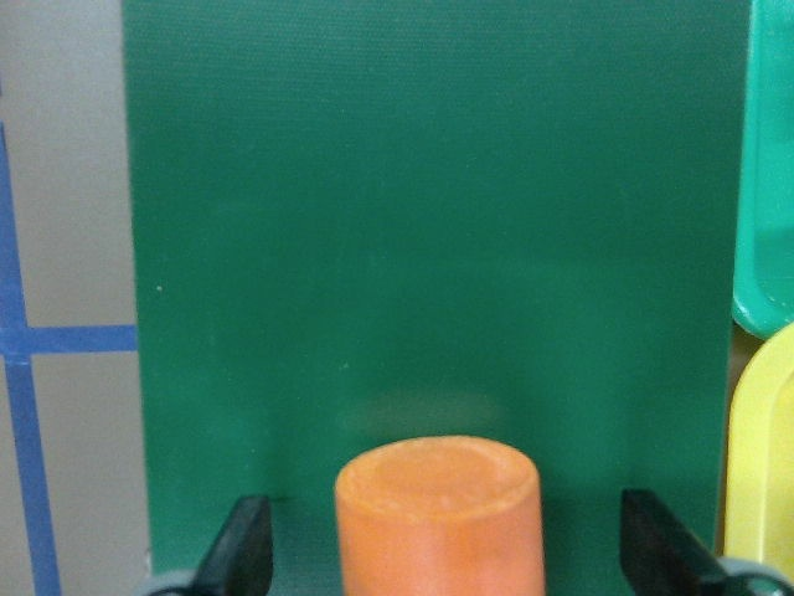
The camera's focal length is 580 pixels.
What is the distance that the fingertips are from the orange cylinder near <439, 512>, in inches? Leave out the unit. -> 1.7
